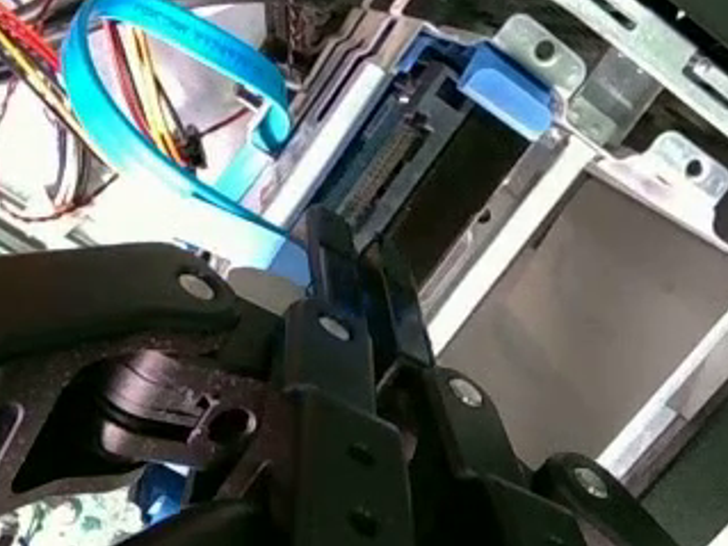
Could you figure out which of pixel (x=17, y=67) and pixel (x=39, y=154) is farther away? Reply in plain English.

It's pixel (x=39, y=154).

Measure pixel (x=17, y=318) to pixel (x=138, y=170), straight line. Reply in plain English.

My estimate is 0.072 metres.

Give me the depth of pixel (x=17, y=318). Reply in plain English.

Roughly 0.088 metres from the viewpoint.

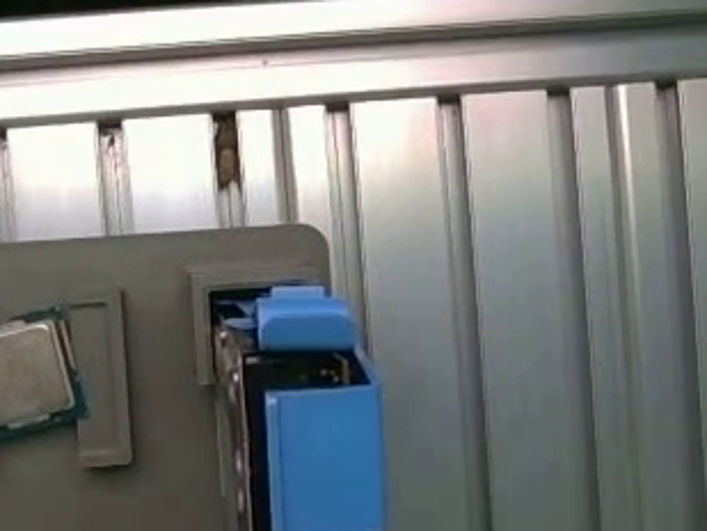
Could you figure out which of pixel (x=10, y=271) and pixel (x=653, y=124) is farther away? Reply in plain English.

It's pixel (x=653, y=124).

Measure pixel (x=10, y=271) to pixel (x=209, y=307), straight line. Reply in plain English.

My estimate is 0.068 metres.

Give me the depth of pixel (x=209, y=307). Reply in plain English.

Roughly 0.292 metres from the viewpoint.

